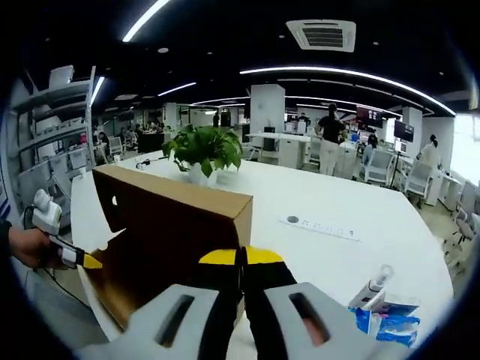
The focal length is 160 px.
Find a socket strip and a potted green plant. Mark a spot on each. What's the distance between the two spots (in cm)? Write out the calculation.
Socket strip: at (319, 225), depth ≈ 45.4 cm
Potted green plant: at (204, 150), depth ≈ 62.4 cm
Difference in the image plane ≈ 48.2 cm
Depth difference = 62.4 - 45.4 = 17.0 cm
Distance = √(difference in the image plane² + depth difference²) = √(48.2² + 17.0²) = 51.1 cm
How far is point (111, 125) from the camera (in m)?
4.098
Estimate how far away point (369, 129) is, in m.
2.081
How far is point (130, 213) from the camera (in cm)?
23.5
